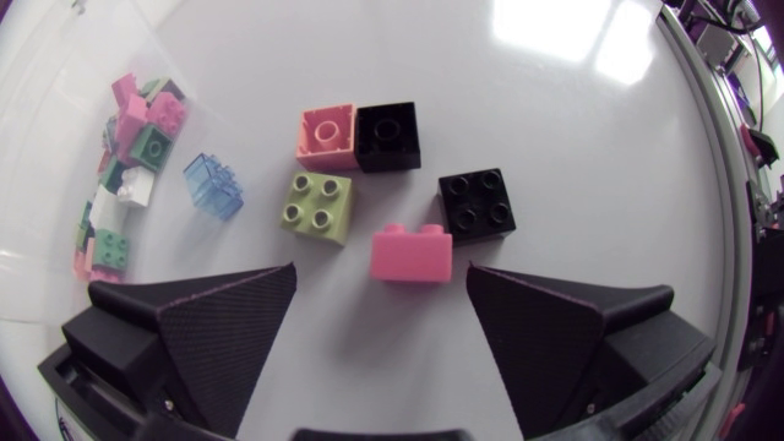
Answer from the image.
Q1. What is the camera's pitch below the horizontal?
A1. approx. 74 degrees

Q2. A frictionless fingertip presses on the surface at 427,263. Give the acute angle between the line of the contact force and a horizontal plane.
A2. approx. 89 degrees

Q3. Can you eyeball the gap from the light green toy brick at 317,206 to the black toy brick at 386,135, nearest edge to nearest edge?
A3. approx. 0.009 metres

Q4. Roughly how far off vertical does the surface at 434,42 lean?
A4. approx. 90 degrees

